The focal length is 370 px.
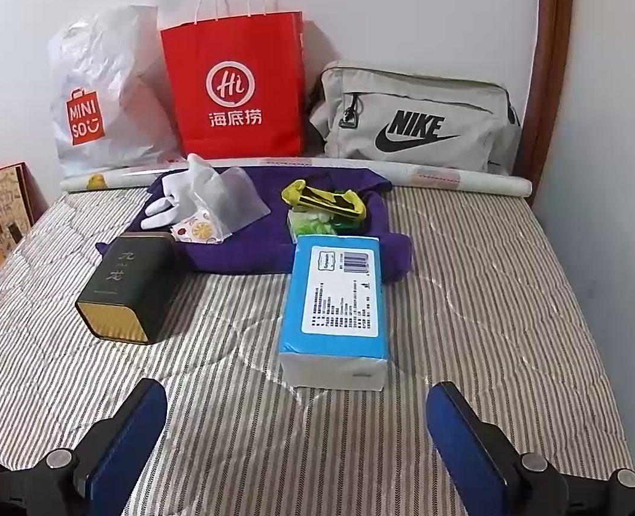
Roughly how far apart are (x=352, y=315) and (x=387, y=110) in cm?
39.8

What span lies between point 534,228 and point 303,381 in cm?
45.5

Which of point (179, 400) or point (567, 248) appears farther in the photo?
point (567, 248)

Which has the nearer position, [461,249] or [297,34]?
[461,249]

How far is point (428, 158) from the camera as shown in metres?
0.587

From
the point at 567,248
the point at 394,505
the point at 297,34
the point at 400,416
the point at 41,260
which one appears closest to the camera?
the point at 394,505

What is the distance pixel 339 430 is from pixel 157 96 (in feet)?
2.117

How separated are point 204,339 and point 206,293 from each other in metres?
0.070

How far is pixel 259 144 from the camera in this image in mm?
644

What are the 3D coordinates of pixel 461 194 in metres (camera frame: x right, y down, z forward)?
(0.246, -0.111, 0.594)

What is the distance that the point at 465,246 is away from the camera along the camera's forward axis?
48.8 cm

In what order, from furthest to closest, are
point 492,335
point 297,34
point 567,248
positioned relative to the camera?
point 567,248 > point 297,34 > point 492,335

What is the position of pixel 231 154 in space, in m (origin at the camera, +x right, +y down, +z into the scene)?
(-0.159, -0.195, 0.659)

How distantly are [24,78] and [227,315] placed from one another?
2.741 ft

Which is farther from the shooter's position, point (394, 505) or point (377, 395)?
point (377, 395)

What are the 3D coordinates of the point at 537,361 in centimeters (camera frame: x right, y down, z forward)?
(24.3, 10.8, 34.2)

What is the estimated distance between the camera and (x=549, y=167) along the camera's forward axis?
2.186 feet

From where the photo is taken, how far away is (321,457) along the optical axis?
0.275 meters

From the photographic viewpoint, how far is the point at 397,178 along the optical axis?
1.920ft

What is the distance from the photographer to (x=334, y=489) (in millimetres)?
254

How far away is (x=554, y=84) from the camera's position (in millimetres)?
582

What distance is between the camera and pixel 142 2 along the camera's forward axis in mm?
547

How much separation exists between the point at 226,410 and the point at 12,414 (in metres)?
0.258
